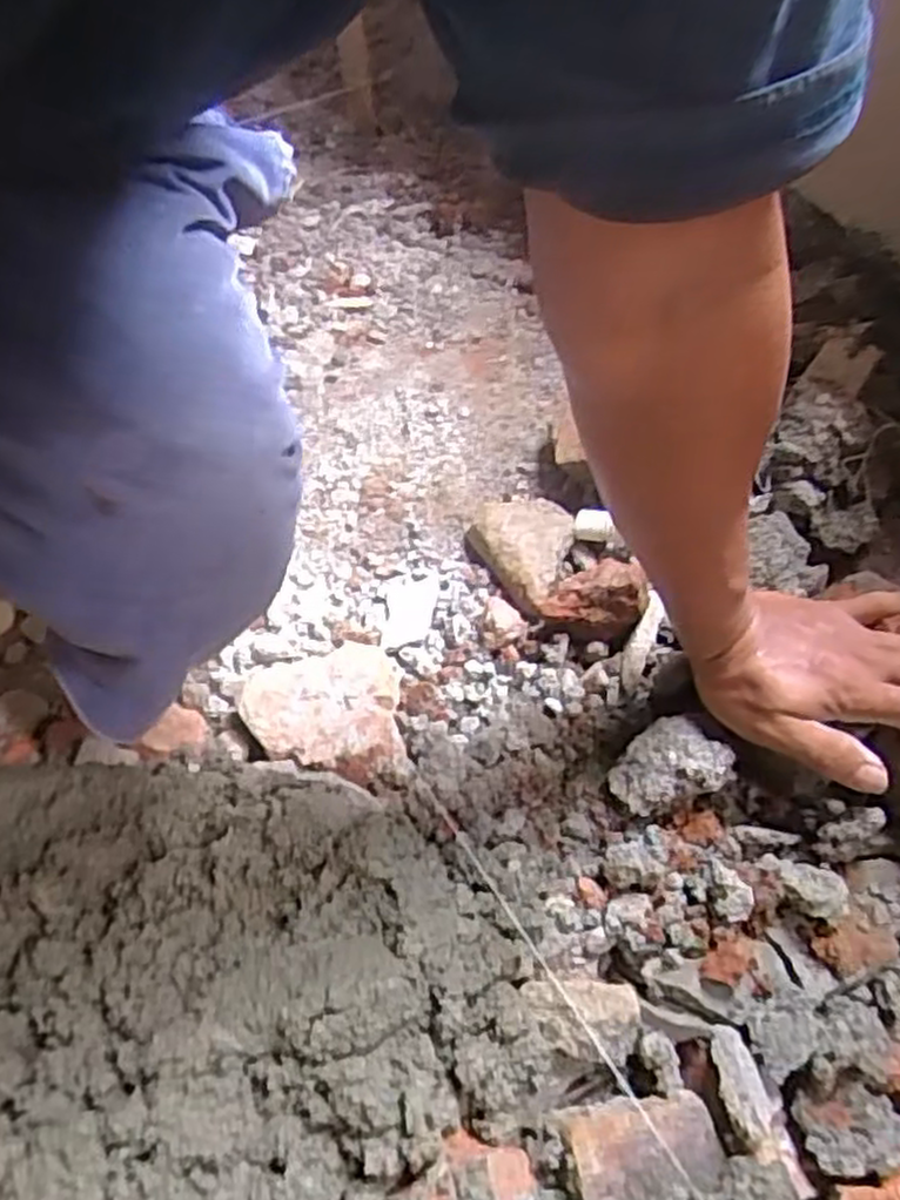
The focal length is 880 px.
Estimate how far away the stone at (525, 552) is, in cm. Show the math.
Edges: (532, 498), (532, 619)
Physical size ≈ 8.2 cm
Size in the image = 619 - 498 = 121 px
Distance from the camera = focal length × physical size / size in the image = 880 × 8.2 / 121 = 59.6 cm
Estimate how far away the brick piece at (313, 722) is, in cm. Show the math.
Edges: (236, 703), (399, 703)
Physical size ≈ 9.7 cm
Size in the image = 399 - 236 = 163 px
Distance from the camera = focal length × physical size / size in the image = 880 × 9.7 / 163 = 52.4 cm
